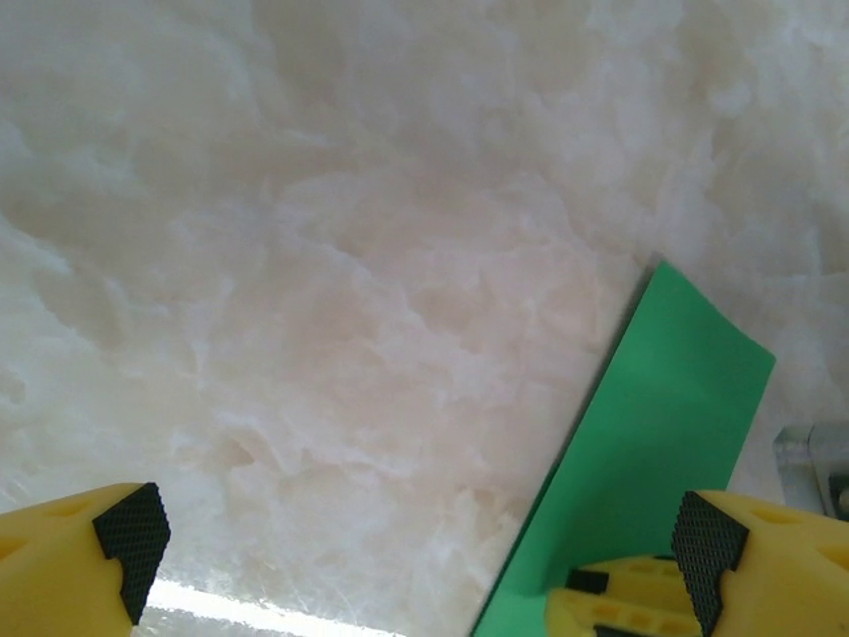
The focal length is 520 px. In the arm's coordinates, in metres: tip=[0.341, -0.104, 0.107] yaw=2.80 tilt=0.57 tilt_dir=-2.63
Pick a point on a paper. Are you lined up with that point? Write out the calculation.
Paper: pixel (650, 439)
Spot straight below the gripper: (314, 411)
Error right in the image ≈ 0.150 m
Error up in the image ≈ -0.023 m
Image right, in the arm's axes = (cos(yaw), sin(yaw)) = (cos(2.80), sin(2.80)) = (-0.942, 0.335)
Image up, in the arm's axes = (-sin(yaw), cos(yaw)) = (-0.335, -0.942)
Move = error right * image right + error up * image up = 0.150 * (-0.942, 0.335) + (-0.023) * (-0.335, -0.942) = (-0.134, 0.072) m
New position = tip + move = (0.341, -0.104) + (-0.134, 0.072) = (0.207, -0.032) m
Length of the move = sqrt((-0.134)^2 + 0.072^2) = 0.152 m
Lined up (within 0.02 m)? 0.152 >= 0.02, so no
